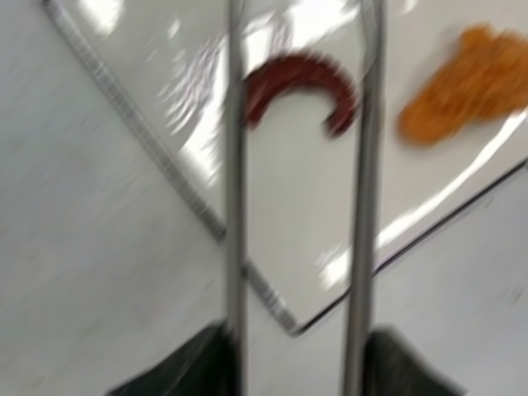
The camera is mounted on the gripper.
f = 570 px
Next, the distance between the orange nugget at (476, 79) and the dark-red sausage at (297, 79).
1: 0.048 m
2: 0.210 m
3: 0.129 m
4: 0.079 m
4

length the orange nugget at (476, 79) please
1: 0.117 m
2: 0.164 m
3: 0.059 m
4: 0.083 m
3

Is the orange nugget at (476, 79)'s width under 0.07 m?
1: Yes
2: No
1

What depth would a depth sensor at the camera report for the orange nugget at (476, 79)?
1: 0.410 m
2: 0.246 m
2

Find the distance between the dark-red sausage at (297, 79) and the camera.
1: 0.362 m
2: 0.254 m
2

